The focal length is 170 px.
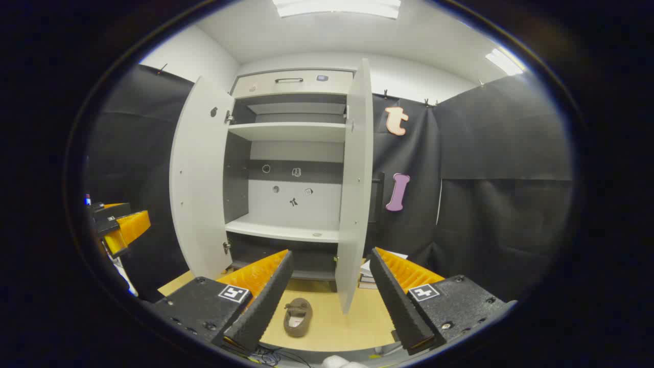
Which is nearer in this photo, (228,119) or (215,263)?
(215,263)

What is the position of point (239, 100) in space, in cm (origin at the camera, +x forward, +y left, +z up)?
(51.8, 36.1, 41.3)

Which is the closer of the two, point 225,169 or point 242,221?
point 225,169

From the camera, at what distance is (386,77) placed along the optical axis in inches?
41.18

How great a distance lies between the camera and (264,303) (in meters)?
0.067

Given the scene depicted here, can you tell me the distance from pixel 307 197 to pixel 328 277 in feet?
1.518

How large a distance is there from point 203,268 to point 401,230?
1225 mm

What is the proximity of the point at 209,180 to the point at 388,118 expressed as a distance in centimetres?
118.7

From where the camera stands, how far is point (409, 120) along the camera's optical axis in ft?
3.428

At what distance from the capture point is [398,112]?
3.433 ft

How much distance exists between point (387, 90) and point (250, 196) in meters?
1.343

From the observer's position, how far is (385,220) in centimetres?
109.7

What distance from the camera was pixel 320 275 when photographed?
1.886 feet

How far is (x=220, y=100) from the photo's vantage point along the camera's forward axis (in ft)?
1.343

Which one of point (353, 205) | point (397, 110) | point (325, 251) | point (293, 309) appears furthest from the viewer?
point (397, 110)

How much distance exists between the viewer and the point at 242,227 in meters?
0.593

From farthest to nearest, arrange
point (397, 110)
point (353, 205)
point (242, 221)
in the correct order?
point (397, 110)
point (242, 221)
point (353, 205)

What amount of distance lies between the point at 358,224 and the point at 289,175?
601 millimetres

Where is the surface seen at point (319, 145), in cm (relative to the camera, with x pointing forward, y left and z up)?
(83.4, 3.8, 25.2)

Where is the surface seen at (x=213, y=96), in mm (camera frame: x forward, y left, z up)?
(362, 377, 347)

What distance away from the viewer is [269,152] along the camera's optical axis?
826 millimetres

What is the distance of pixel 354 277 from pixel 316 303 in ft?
1.226

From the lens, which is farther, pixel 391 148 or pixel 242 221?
pixel 391 148
